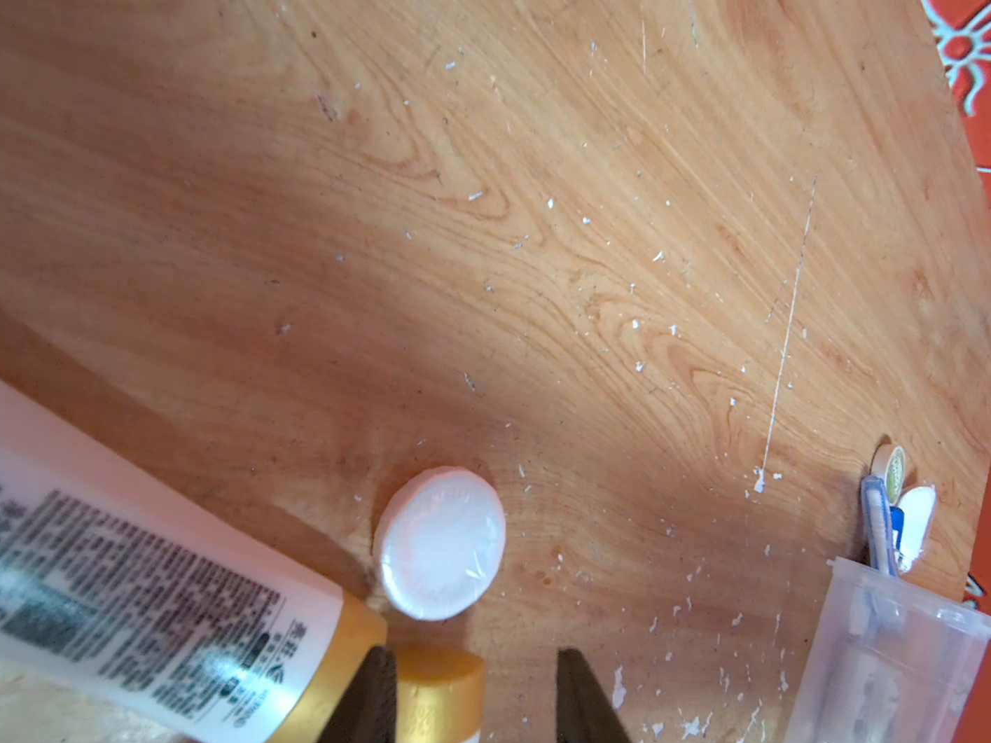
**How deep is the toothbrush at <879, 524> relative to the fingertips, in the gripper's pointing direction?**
21.4 centimetres

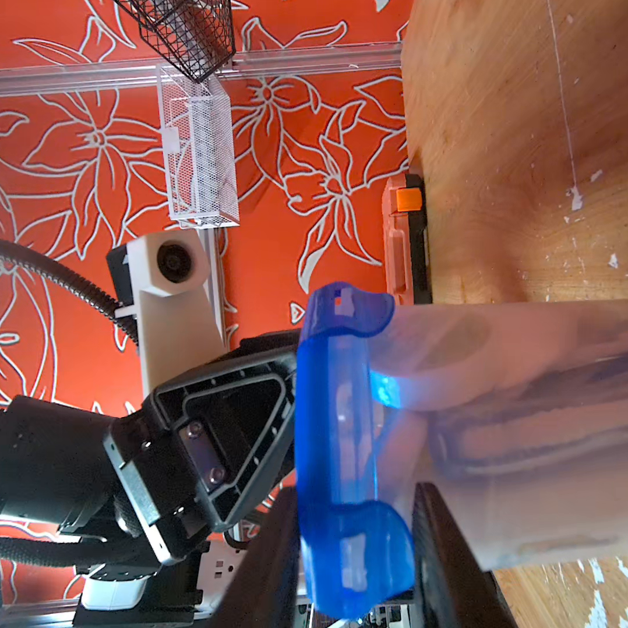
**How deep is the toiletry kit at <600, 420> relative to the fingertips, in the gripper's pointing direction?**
1.8 centimetres

